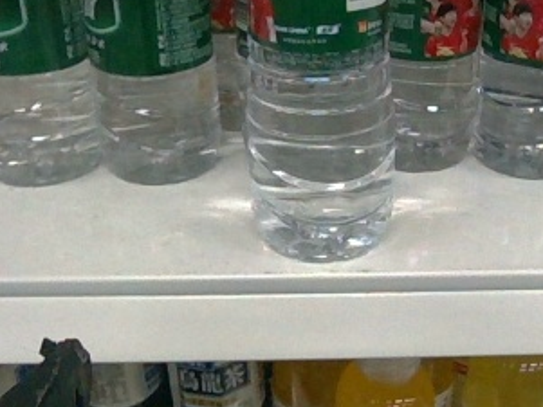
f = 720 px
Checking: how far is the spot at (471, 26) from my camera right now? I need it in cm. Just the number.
34.0
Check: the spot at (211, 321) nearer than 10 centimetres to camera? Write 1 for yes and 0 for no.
0
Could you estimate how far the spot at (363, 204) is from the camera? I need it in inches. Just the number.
12.1
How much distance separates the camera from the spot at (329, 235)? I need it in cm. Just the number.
30.5
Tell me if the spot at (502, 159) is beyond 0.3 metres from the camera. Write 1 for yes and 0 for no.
1
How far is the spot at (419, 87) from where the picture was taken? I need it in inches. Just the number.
13.8
